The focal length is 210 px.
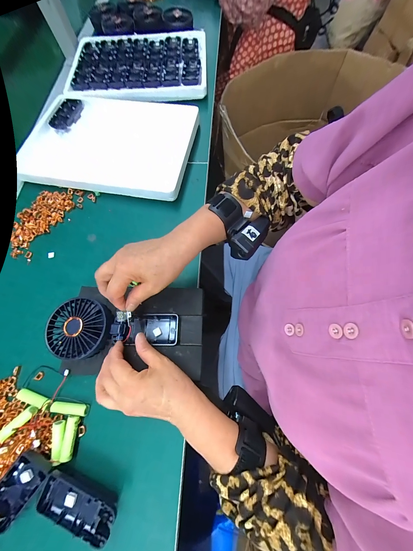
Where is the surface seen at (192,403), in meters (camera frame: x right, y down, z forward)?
(-0.016, 0.146, 0.239)

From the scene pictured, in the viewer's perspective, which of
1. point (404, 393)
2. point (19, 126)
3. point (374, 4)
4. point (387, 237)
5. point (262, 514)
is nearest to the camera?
point (404, 393)

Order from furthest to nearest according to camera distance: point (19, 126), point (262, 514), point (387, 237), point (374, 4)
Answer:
point (374, 4) → point (19, 126) → point (262, 514) → point (387, 237)

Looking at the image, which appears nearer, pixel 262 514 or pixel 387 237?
pixel 387 237

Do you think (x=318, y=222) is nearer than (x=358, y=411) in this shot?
No

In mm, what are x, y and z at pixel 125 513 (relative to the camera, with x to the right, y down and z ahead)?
(-102, 299, 263)

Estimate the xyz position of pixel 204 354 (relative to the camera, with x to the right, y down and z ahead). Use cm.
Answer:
(-0.8, 24.6, 65.2)

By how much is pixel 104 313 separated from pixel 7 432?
0.657ft

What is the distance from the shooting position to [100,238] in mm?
405

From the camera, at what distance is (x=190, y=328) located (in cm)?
32.3

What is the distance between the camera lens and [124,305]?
27.8 centimetres

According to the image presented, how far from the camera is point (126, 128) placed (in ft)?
1.67

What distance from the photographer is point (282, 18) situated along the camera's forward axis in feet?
2.19

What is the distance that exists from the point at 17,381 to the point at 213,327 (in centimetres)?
84.4

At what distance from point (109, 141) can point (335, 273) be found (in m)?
0.58

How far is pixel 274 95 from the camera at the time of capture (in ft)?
2.52

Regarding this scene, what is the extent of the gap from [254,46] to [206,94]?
46.7cm

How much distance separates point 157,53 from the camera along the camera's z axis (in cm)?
53.5

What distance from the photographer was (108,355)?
0.27 metres

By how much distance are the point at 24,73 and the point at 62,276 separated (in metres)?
1.13

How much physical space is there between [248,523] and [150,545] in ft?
0.49

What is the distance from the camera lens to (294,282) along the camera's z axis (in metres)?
0.23

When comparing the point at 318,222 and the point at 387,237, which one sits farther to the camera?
the point at 318,222
